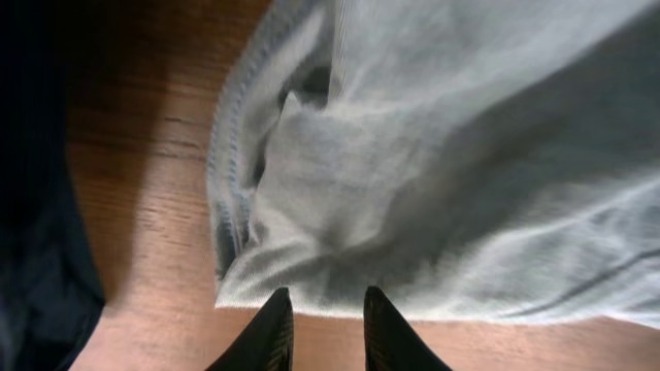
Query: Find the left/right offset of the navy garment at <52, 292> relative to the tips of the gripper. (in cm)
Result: 8.2 cm left
